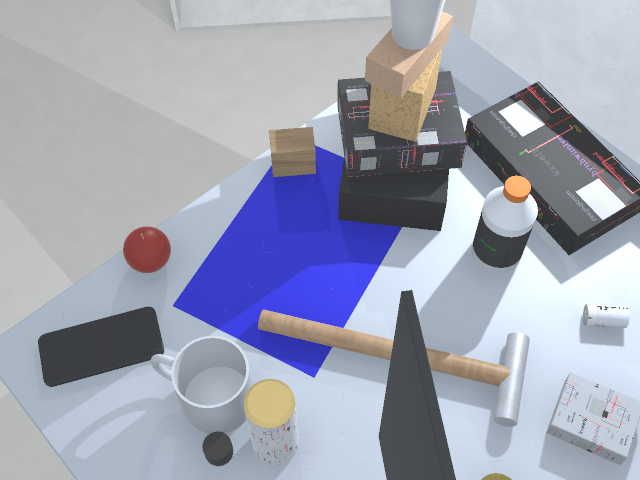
Please estimate how far the phone at (99, 346) lies from the hammer at (438, 359).

41.1 centimeters

What depth would a depth sensor at the camera report for the box at (395, 151)?

107.6 centimeters

The spot at (291, 119) or the hammer at (438, 359), farther from camera?

The spot at (291, 119)

